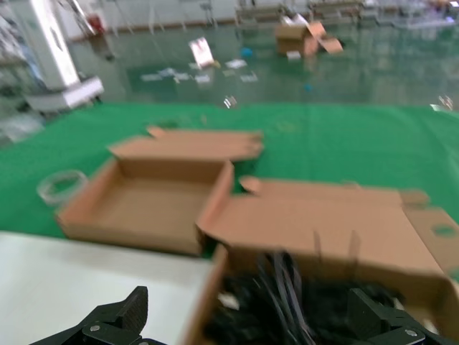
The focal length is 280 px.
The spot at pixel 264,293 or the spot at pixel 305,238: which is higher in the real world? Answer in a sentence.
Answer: The one that's higher is the spot at pixel 264,293.
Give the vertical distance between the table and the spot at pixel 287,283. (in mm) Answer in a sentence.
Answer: The spot at pixel 287,283 is 68 millimeters above the table.
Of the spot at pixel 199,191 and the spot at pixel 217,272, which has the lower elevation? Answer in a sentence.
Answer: The one that's lower is the spot at pixel 199,191.
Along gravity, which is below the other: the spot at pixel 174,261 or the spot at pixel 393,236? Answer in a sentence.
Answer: Of the spot at pixel 174,261 and the spot at pixel 393,236, the spot at pixel 174,261 is lower.
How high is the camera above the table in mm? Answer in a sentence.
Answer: The lens's height over the table is 309 millimeters.
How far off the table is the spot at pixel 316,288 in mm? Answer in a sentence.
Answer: Measured up from the table, the spot at pixel 316,288 is at 40 millimeters.
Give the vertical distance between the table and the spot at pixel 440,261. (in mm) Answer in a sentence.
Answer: The spot at pixel 440,261 is 42 millimeters above the table.
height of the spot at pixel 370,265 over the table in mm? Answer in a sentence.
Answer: Measured up from the table, the spot at pixel 370,265 is at 42 millimeters.
